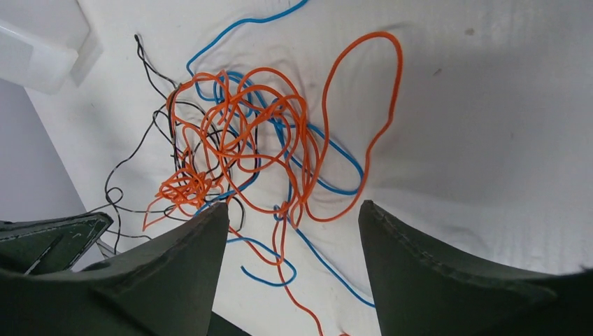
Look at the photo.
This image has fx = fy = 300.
The spot at (504, 91) and the spot at (93, 31) differ in depth, and the closer of them is the spot at (504, 91).
The camera sees the spot at (254, 318) at a depth of 32 cm.
distance from the spot at (254, 318) to the spot at (508, 197) is roughly 28 cm
The depth offset of the spot at (508, 197) relative to the spot at (456, 264) is 5 cm.
In the depth comparison of the spot at (285, 96) and the spot at (424, 145), the closer one is the spot at (424, 145).
